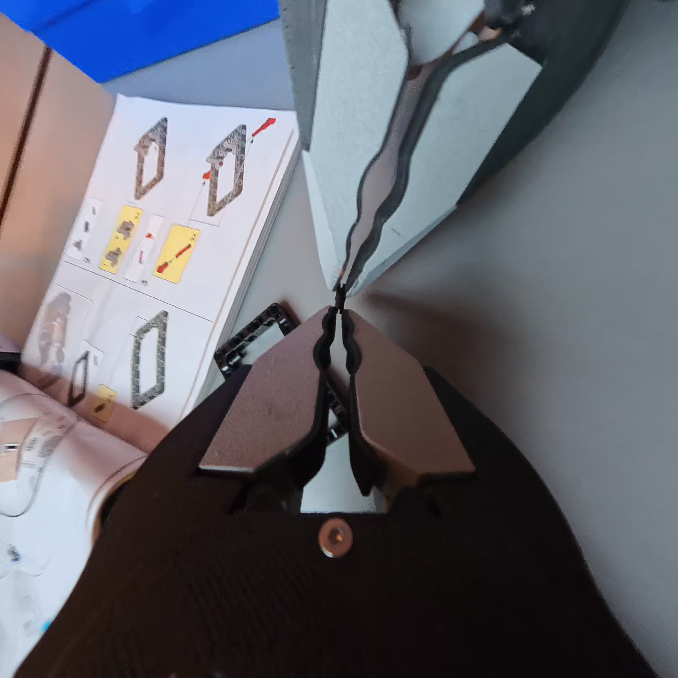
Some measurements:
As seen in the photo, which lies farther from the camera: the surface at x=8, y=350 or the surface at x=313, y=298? The surface at x=8, y=350.
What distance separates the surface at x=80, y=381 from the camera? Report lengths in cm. 22.0 cm.
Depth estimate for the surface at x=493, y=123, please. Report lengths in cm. 9.1 cm.
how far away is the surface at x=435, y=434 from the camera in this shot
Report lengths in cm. 7.3 cm.
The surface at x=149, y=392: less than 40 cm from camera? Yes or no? Yes.
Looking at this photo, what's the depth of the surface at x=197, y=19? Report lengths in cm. 21.7 cm.
